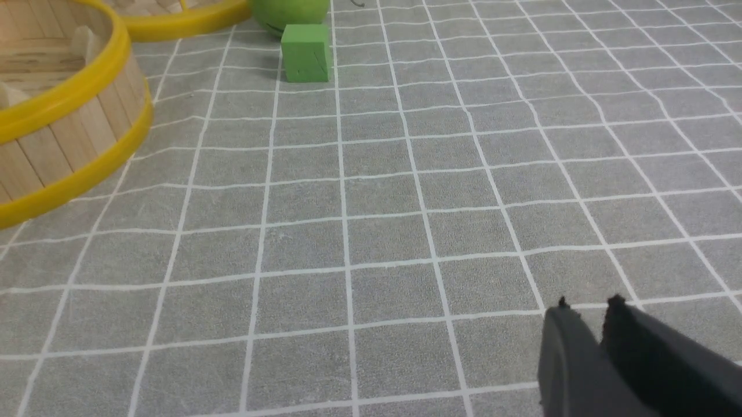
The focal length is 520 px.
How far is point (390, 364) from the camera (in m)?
0.24
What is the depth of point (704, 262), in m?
0.28
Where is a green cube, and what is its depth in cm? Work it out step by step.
Position in the image: (305, 39)
Endpoints: (306, 24), (306, 82)
Apparent size = 82 - 24 = 58 px
Physical size: about 4.6 cm
Depth = focal length * physical size / apparent size = 520 * 4.6 / 58 = 41.2 cm
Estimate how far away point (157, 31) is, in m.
0.49
